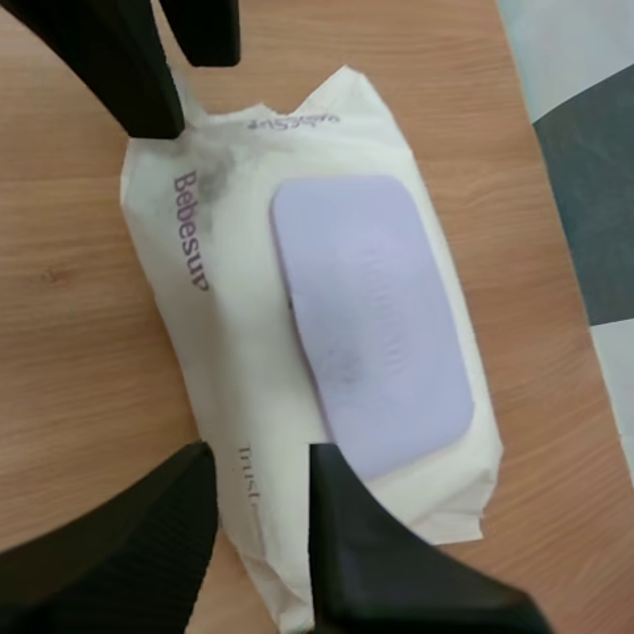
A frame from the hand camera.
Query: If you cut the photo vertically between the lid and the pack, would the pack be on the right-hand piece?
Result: no
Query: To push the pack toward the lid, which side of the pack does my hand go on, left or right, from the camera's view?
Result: left
